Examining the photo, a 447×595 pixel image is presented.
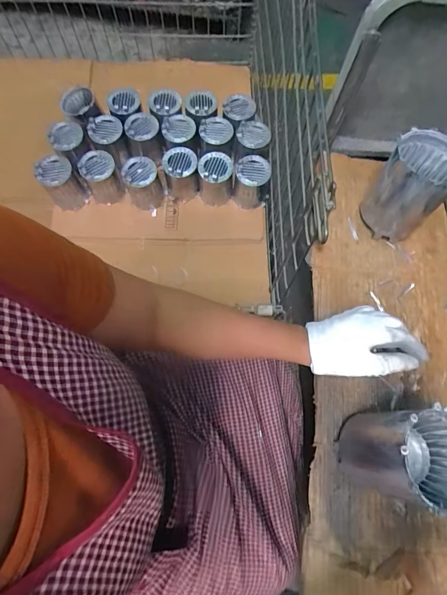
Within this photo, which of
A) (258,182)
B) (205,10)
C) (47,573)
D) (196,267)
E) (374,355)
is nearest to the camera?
(47,573)

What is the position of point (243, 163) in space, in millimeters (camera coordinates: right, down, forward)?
(49, -335, 899)

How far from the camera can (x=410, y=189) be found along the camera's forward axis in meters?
0.452

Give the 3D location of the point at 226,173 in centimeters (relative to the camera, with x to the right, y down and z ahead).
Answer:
(0.7, -30.3, 88.3)

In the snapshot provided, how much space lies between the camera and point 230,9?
1.435 m

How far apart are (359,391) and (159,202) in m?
0.746

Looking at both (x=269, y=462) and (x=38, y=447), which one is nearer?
(x=38, y=447)

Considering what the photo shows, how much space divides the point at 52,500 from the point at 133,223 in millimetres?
822

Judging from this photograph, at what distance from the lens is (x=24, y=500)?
22.8 cm

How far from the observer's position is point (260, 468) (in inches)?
23.80

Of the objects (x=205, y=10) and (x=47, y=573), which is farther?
(x=205, y=10)

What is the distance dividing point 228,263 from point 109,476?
2.497 feet

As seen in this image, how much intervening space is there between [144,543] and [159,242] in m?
0.771

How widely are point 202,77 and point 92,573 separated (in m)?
1.528

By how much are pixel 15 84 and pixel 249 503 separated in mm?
1448

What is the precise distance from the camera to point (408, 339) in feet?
1.359

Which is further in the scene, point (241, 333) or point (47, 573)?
point (241, 333)

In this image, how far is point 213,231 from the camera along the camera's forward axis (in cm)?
96.9

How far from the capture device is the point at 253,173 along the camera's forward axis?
35.00 inches

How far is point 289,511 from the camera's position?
2.117 feet

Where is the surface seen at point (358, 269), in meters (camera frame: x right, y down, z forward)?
(0.195, -0.041, 0.521)

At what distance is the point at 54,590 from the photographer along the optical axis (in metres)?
0.221

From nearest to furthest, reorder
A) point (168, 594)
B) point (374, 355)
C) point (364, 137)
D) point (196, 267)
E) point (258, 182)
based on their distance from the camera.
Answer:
point (374, 355), point (168, 594), point (364, 137), point (258, 182), point (196, 267)
